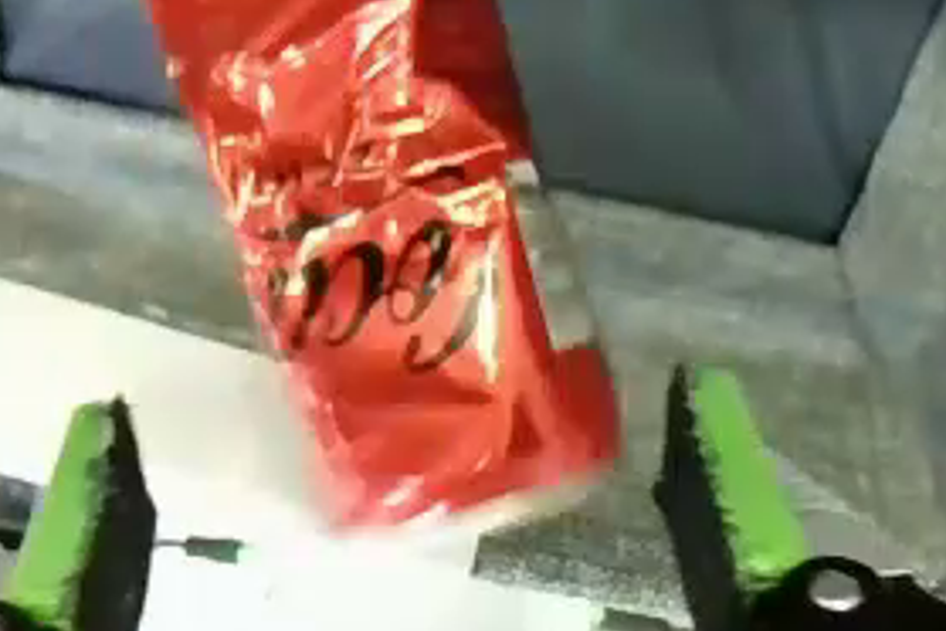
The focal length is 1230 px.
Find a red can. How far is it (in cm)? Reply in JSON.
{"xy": [371, 134], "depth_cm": 20.0}
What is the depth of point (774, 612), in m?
0.101
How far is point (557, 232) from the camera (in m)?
0.214
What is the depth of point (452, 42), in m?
0.199
